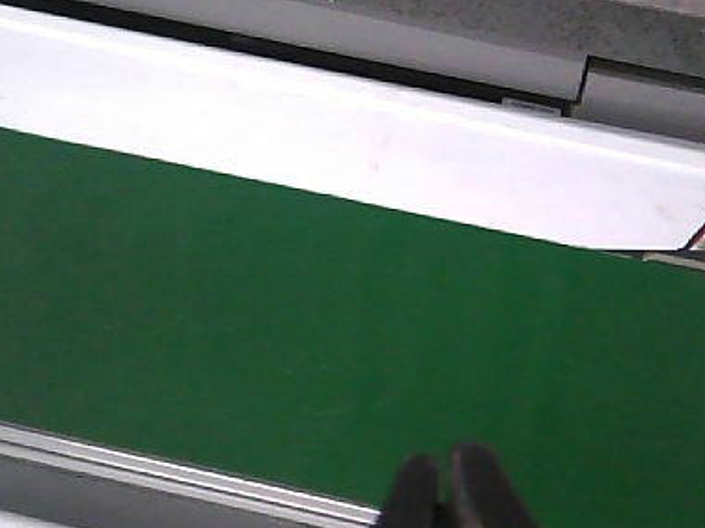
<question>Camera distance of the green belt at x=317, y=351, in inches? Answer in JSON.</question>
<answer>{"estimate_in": 14.1}</answer>
